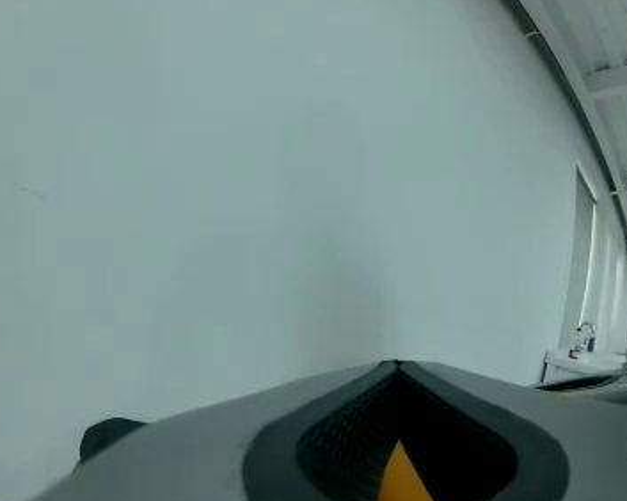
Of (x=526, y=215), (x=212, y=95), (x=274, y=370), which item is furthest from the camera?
(x=526, y=215)

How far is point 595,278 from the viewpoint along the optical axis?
1994 millimetres

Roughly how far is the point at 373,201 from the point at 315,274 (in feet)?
0.771

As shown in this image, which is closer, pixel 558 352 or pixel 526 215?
pixel 526 215

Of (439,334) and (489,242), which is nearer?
(439,334)

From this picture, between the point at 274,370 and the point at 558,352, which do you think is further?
the point at 558,352

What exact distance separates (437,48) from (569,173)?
139.5 cm

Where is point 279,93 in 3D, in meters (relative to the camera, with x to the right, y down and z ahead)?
(-0.090, -0.344, 0.559)

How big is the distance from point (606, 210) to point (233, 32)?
402.4cm

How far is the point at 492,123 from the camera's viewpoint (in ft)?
2.787

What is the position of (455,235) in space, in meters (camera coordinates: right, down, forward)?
(0.452, -0.047, 0.778)

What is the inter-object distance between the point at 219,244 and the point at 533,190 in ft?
4.437

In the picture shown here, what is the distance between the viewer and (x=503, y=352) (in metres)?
0.932

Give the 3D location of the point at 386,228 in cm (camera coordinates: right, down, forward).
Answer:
(18.6, -5.8, 67.6)

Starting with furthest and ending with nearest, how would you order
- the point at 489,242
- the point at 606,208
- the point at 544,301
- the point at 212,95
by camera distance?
1. the point at 606,208
2. the point at 544,301
3. the point at 489,242
4. the point at 212,95

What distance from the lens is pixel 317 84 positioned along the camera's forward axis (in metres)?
0.587

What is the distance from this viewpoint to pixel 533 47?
1028mm

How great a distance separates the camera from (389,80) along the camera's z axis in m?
0.661

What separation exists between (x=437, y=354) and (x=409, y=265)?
1.071 feet

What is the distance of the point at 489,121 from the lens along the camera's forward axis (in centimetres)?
83.7

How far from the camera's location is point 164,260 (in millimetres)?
502

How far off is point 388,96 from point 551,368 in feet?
5.556

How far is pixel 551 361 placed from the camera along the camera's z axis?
110.1 cm
